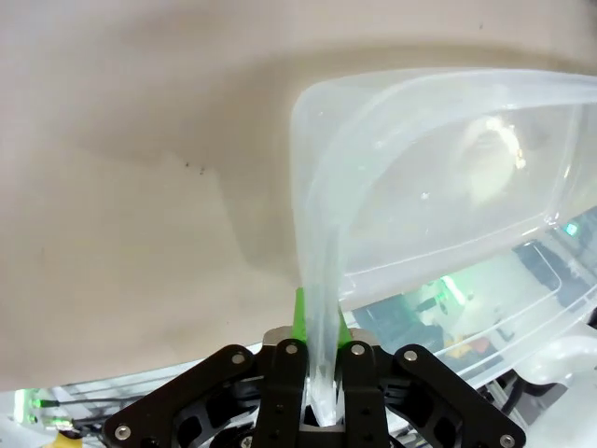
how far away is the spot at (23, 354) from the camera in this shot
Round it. 0.19 m
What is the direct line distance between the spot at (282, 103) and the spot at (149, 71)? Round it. 0.06 m
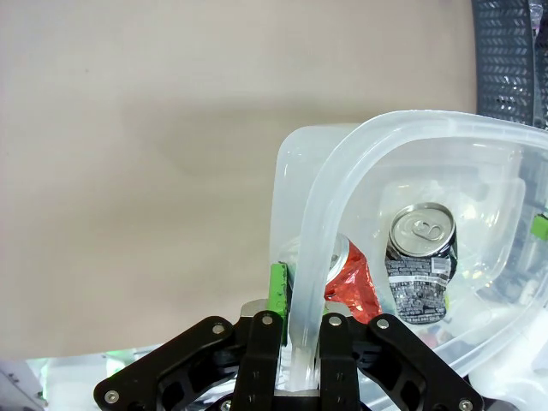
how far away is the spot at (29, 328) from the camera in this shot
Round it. 0.29 m
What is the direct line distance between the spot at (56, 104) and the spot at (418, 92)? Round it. 0.46 m
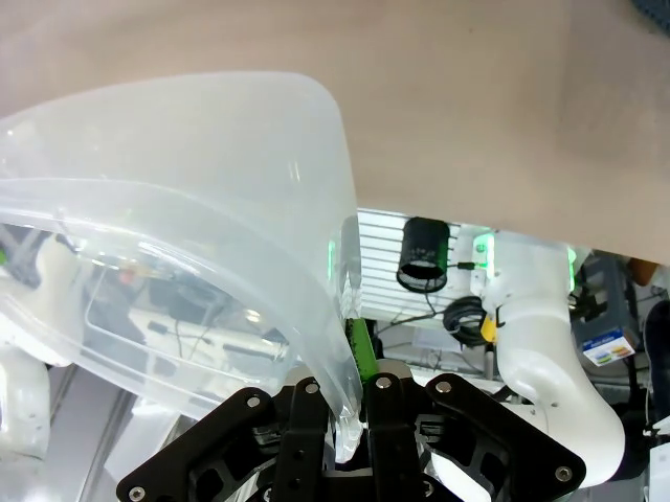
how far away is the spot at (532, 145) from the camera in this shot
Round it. 0.31 m
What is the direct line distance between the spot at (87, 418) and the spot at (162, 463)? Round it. 3.39 m
